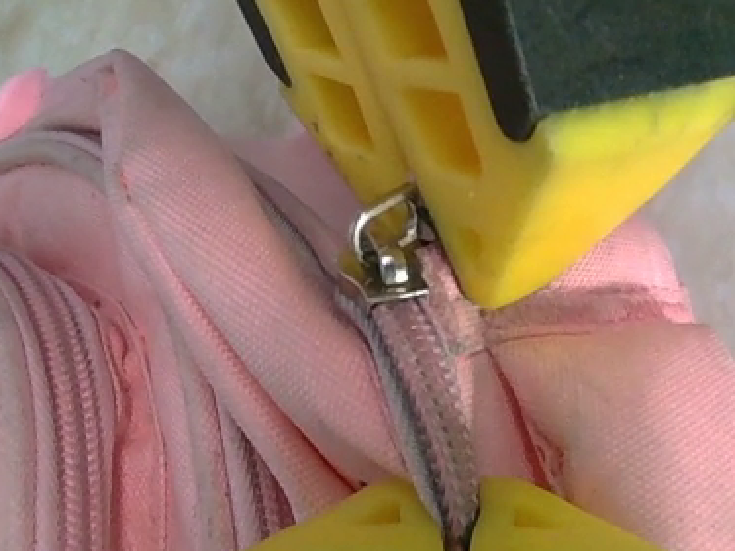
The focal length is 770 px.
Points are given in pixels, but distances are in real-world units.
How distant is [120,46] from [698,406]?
398mm

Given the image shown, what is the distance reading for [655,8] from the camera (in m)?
0.067

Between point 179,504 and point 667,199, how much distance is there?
0.658 feet

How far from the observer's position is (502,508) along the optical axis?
82mm

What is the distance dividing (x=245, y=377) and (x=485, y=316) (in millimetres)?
31

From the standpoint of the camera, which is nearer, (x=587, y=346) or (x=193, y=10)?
(x=587, y=346)

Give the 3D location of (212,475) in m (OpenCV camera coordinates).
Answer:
(-0.021, 0.028, 0.113)

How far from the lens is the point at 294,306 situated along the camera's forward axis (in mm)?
94

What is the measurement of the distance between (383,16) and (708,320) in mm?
201

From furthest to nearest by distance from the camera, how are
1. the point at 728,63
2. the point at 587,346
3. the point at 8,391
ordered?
the point at 8,391 > the point at 587,346 > the point at 728,63

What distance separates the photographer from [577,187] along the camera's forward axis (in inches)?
2.94

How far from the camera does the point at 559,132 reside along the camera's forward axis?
0.217 feet

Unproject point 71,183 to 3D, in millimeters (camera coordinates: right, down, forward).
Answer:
(-50, -16, 135)

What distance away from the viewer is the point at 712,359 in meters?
0.096

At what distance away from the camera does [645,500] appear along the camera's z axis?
0.286 ft

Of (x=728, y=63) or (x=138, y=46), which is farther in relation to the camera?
(x=138, y=46)

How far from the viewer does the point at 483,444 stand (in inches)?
3.52

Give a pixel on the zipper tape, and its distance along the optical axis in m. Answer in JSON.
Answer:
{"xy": [436, 414], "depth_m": 0.085}
